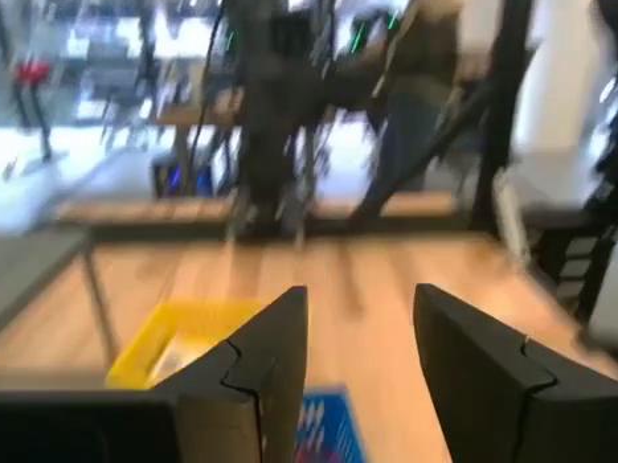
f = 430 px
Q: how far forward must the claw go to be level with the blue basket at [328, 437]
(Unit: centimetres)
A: 15.5 centimetres
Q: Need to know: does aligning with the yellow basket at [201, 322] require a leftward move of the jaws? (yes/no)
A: Yes
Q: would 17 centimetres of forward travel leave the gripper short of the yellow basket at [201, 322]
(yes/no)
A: Yes
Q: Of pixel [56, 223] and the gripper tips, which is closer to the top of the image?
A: Pixel [56, 223]
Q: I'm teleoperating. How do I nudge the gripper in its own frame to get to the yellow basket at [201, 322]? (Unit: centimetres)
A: Left 13.3 centimetres / down 17.1 centimetres / forward 26.2 centimetres
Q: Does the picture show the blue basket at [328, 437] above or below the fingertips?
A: Below
